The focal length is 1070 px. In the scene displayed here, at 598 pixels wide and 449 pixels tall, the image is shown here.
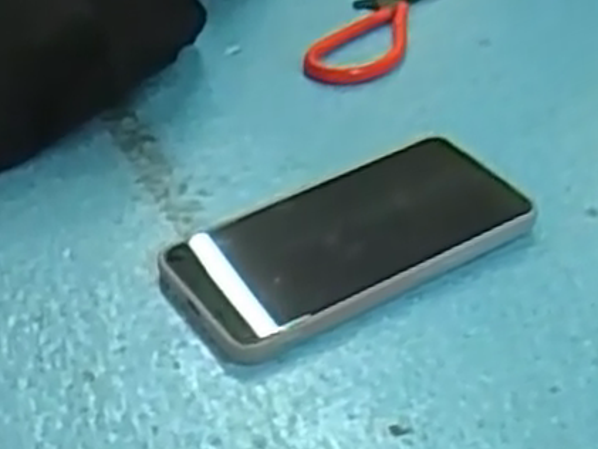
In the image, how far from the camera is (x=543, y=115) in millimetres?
579

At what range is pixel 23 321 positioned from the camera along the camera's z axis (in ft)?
1.491

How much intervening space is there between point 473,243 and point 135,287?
151mm

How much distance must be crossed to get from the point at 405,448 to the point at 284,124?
21.7 cm

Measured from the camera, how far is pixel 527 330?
17.85 inches

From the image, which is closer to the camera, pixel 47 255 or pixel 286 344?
pixel 286 344

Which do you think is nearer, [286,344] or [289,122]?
[286,344]

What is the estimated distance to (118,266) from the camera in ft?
1.582

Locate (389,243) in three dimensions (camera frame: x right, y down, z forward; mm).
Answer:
(40, 9, 473)

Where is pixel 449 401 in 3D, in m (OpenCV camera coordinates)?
(0.059, 0.070, 0.422)

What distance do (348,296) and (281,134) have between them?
134mm

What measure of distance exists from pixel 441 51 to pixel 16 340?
305 millimetres

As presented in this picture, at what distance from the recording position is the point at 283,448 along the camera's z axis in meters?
0.401

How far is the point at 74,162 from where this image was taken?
0.546 meters

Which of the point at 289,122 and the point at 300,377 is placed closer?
the point at 300,377

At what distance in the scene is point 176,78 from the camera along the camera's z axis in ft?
1.965

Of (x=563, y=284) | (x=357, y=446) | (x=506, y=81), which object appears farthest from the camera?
(x=506, y=81)

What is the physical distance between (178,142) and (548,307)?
211 mm

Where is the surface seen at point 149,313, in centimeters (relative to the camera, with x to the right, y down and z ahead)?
(-6.5, 3.8, 46.0)

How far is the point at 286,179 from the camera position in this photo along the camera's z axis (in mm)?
522

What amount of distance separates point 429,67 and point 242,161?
13.2 centimetres

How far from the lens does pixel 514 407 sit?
42.0cm

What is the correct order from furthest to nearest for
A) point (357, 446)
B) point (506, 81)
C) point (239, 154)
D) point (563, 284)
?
1. point (506, 81)
2. point (239, 154)
3. point (563, 284)
4. point (357, 446)
